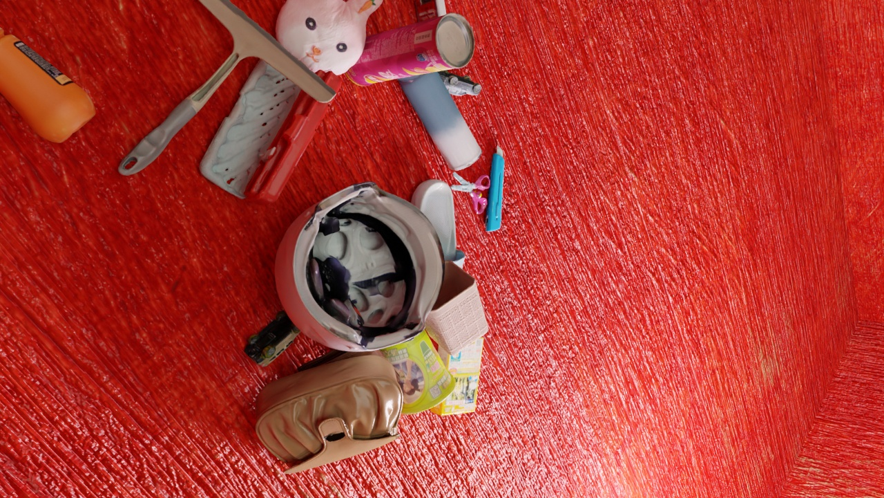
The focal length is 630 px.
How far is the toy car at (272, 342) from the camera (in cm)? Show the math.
Edge pixels: (250, 358), (292, 322)
Actual span across the line of sight ≈ 7.7 cm
Apparent span = √((292 − 250)² + (358 − 322)²) = 55 px
Distance from the camera = focal length × actual span ÷ apparent span = 630 × 7.7 ÷ 55 = 88.2 cm
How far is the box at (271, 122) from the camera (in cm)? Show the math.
Edge pixels: (294, 83), (229, 193)
Actual span across the line of sight ≈ 16.7 cm
Apparent span = √((294 − 229)² + (193 − 83)²) = 128 px
Distance from the camera = focal length × actual span ÷ apparent span = 630 × 16.7 ÷ 128 = 82.2 cm
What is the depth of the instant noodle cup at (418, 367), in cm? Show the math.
Edge pixels: (405, 341), (434, 406)
Actual span across the line of sight ≈ 11.4 cm
Apparent span = √((434 − 405)² + (406 − 341)²) = 71 px
Distance from the camera = focal length × actual span ÷ apparent span = 630 × 11.4 ÷ 71 = 101.2 cm
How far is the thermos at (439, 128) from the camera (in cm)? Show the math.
Edge pixels: (417, 76), (467, 167)
Actual span across the line of sight ≈ 16.9 cm
Apparent span = √((467 − 417)² + (167 − 76)²) = 104 px
Distance from the camera = focal length × actual span ÷ apparent span = 630 × 16.9 ÷ 104 = 102.4 cm
